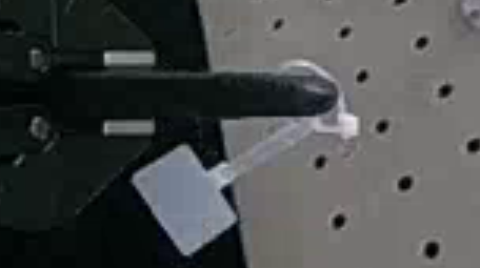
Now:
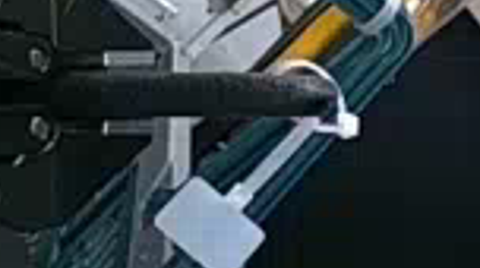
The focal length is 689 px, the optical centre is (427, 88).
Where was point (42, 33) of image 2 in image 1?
on the gripper
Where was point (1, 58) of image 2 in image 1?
on the gripper
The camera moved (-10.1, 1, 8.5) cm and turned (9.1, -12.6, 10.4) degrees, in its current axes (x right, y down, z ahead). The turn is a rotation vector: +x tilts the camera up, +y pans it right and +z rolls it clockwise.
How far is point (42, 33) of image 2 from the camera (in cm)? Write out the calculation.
Same point in image 1: it moves with the camera, so can't triangulate
Estimated depth ~ 12.8 cm
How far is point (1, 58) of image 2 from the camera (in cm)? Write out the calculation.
Same point in image 1: it moves with the camera, so can't triangulate
Estimated depth ~ 11.5 cm
